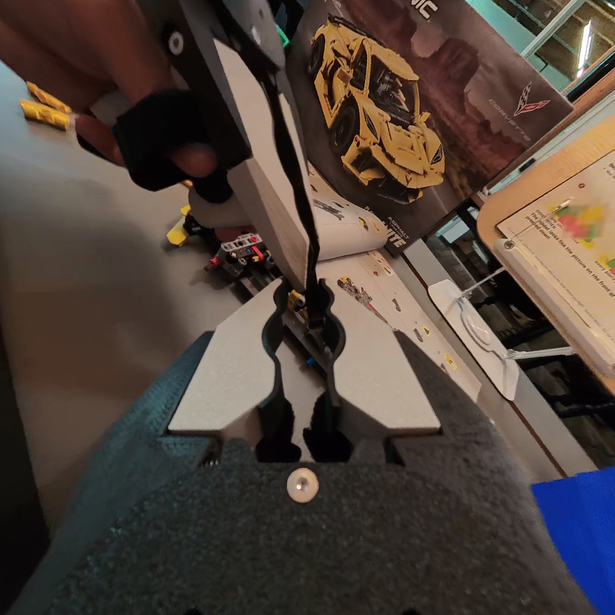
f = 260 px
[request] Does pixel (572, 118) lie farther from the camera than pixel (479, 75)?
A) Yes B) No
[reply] A
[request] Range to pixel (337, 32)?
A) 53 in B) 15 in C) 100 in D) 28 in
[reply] B
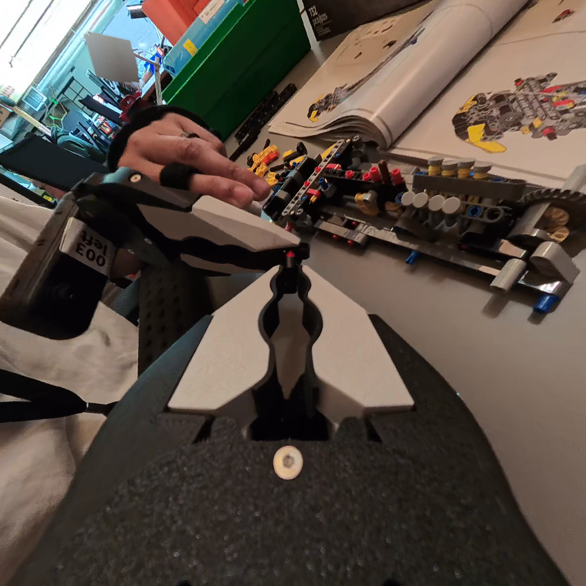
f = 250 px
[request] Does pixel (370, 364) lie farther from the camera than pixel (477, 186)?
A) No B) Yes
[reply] A
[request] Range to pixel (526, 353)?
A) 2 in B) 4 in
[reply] B
